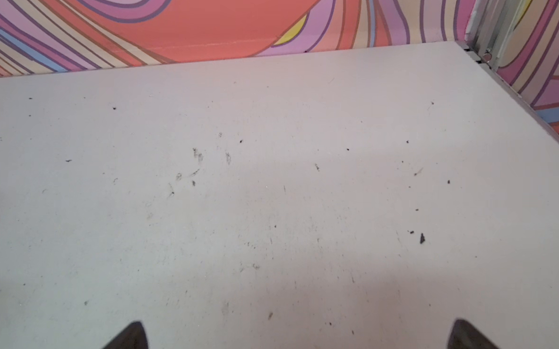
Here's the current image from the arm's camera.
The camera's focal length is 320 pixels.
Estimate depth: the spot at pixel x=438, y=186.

Approximately 23.4cm.

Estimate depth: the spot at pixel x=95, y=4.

Approximately 37.0cm.

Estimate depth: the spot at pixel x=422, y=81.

Approximately 32.8cm.

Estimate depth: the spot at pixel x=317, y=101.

Approximately 31.6cm.

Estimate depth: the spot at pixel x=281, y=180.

Approximately 25.0cm.

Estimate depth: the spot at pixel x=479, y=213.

Approximately 21.6cm.

